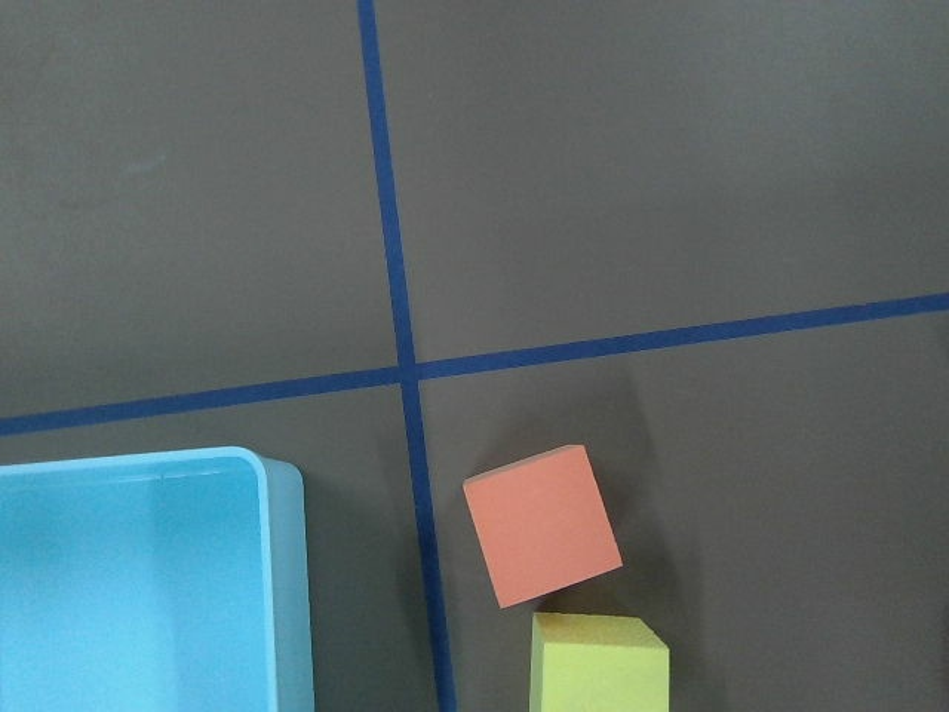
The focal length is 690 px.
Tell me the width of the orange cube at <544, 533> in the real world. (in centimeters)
approximately 6.3 centimeters
